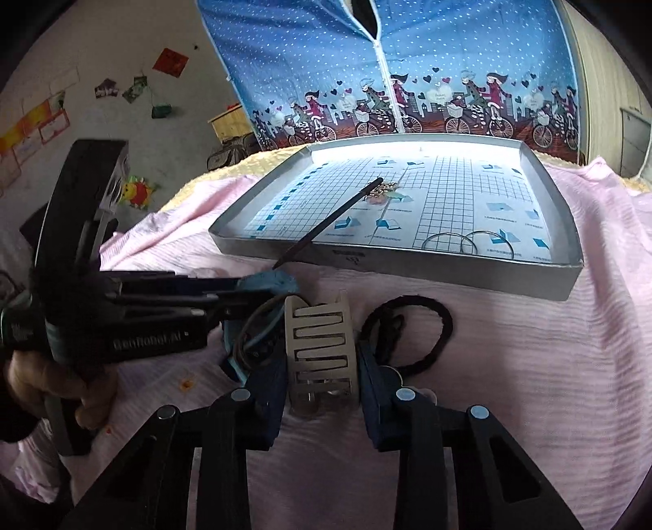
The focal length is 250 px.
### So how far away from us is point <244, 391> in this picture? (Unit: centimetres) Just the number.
7.5

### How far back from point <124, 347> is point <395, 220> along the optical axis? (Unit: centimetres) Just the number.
14.0

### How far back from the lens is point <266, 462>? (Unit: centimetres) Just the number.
9.4

